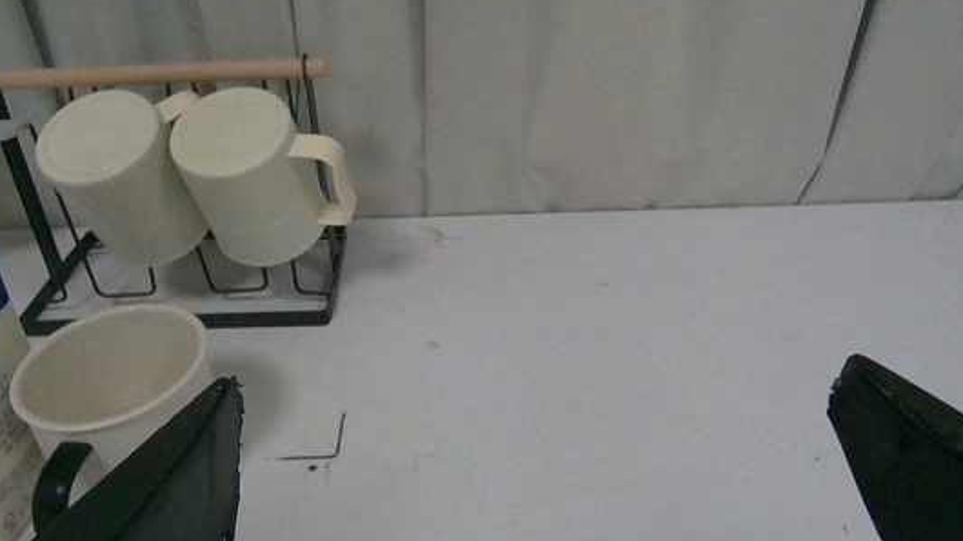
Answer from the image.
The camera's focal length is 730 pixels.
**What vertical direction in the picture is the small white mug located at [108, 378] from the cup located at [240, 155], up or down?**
Down.

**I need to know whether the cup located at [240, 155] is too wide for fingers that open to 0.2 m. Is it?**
No.

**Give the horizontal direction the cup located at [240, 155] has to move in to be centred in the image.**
Right.

